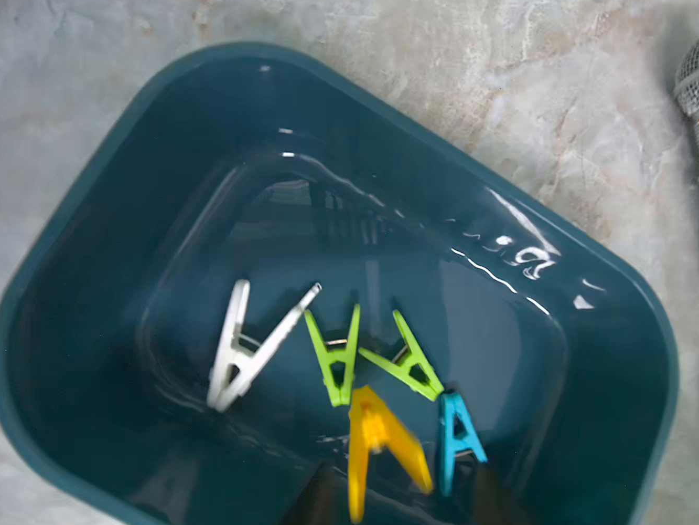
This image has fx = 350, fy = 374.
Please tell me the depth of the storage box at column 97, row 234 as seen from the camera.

150 millimetres

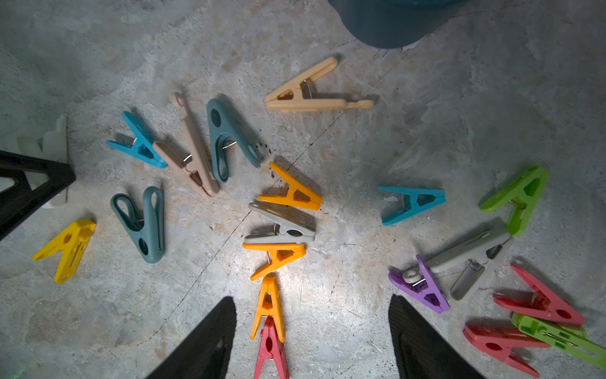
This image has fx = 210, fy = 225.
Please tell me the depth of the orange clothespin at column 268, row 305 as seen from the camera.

176 millimetres

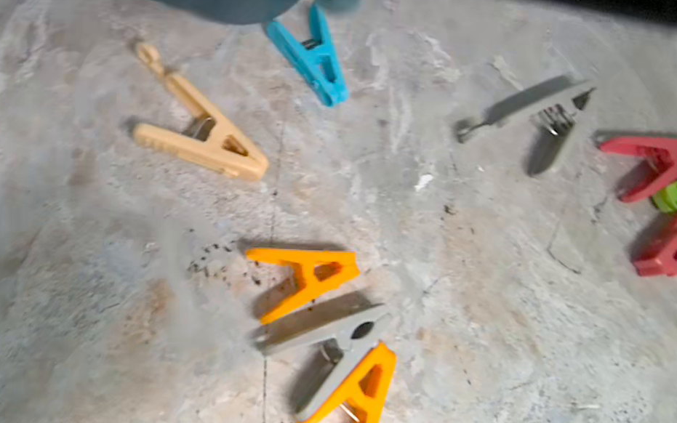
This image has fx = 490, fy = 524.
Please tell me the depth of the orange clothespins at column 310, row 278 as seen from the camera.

208 millimetres

